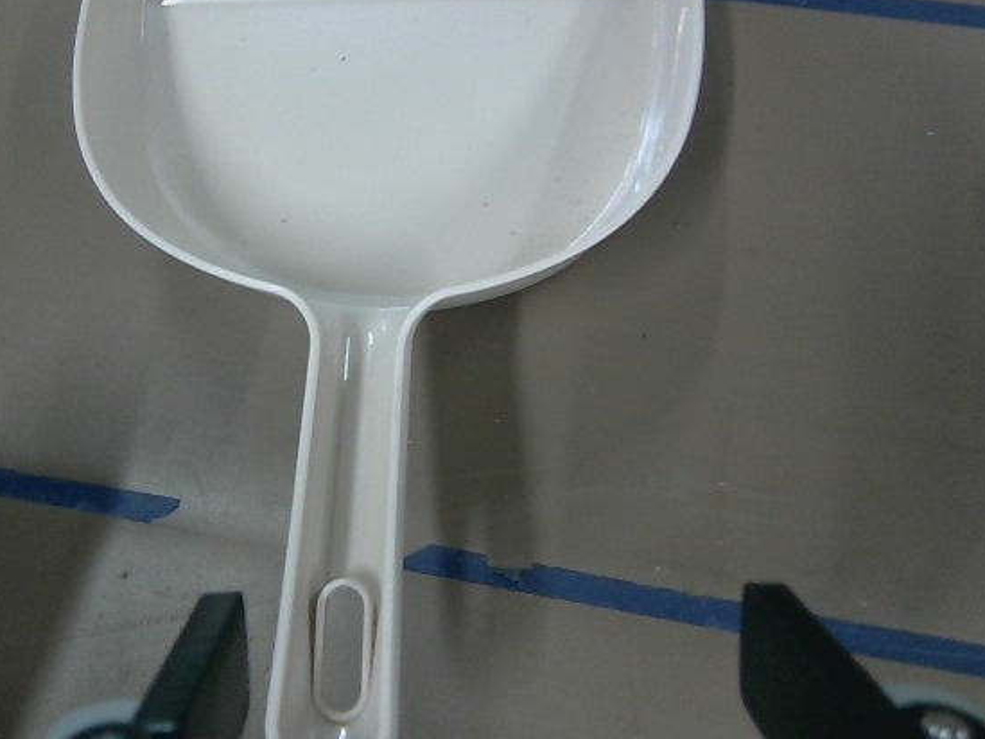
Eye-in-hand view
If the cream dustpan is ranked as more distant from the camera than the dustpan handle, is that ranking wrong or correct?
correct
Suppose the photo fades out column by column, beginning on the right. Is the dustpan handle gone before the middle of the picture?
no
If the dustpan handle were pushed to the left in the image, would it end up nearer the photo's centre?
no
